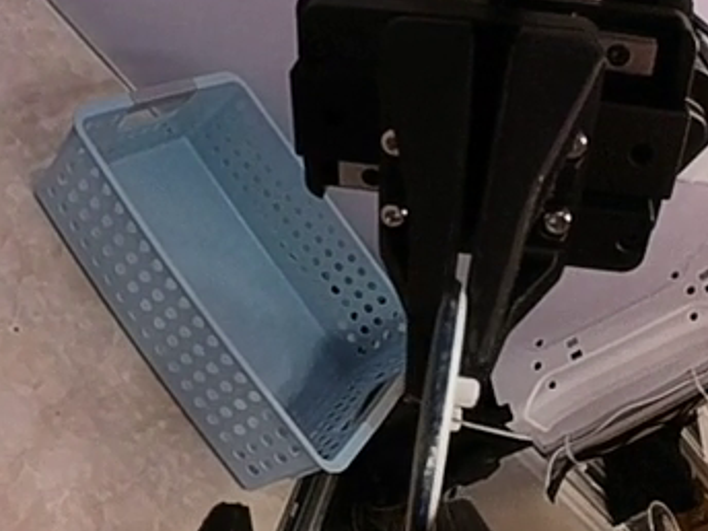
Suppose the image is mirrored across its vertical midline. Is the pale blue perforated basket seen at x=243, y=289 then right or left of centre?
Answer: right
After a vertical flip (top swapped with bottom), which half of the image would the part of the pale blue perforated basket seen at x=243, y=289 be in, right or left?
Answer: left
